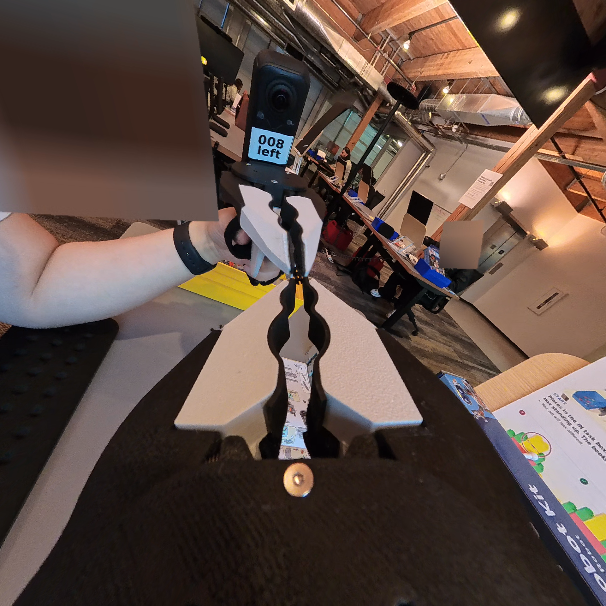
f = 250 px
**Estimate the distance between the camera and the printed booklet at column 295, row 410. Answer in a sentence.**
As far as I can tell, the printed booklet at column 295, row 410 is 0.43 metres from the camera.

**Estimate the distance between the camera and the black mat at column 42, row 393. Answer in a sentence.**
As far as I can tell, the black mat at column 42, row 393 is 0.27 metres from the camera.

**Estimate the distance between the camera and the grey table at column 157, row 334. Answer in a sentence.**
As far as I can tell, the grey table at column 157, row 334 is 0.42 metres from the camera.

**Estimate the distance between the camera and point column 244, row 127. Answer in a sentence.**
As far as I can tell, point column 244, row 127 is 2.38 metres from the camera.

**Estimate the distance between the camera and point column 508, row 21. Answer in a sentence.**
As far as I can tell, point column 508, row 21 is 2.08 metres from the camera.

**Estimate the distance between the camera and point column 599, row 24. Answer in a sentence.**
As far as I can tell, point column 599, row 24 is 2.18 metres from the camera.

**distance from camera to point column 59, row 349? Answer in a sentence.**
Point column 59, row 349 lies at roughly 0.31 metres from the camera.

